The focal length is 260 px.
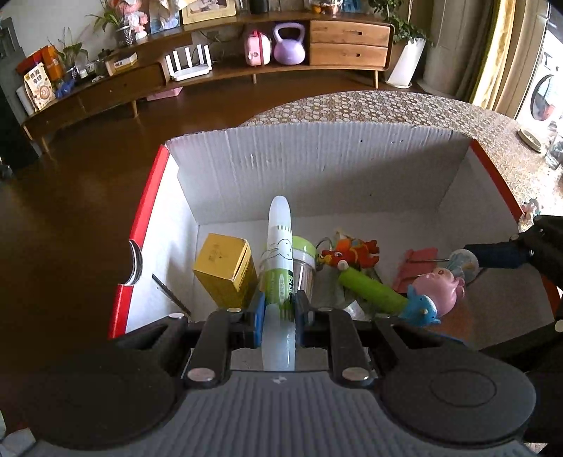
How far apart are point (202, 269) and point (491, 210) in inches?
9.27

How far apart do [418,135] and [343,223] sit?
0.116 m

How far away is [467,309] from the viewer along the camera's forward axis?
185 mm

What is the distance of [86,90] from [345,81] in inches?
65.17

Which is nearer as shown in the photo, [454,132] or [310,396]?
[310,396]

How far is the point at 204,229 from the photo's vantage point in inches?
10.53

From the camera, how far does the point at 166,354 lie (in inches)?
2.78

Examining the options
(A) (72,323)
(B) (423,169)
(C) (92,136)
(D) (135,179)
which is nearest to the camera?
(B) (423,169)

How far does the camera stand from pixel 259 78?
1537mm

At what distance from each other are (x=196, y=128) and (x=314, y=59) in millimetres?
779

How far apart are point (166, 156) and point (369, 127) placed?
161mm

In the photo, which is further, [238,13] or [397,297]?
[238,13]

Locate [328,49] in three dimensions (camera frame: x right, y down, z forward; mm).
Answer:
(281, -1053, 1213)

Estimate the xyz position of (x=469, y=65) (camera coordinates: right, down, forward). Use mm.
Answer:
(1234, -1086, 1089)

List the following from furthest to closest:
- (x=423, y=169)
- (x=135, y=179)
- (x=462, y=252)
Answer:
(x=135, y=179) → (x=423, y=169) → (x=462, y=252)

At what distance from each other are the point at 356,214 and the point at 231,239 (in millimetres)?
151

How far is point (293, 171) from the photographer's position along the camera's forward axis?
222 millimetres

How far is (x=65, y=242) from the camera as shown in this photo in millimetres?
918

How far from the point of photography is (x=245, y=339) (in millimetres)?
107

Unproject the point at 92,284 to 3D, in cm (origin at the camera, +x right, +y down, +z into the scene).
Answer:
(-71.6, 19.4, 81.3)

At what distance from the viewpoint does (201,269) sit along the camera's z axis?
163mm

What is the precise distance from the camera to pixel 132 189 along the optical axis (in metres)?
1.057

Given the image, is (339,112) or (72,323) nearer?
(339,112)
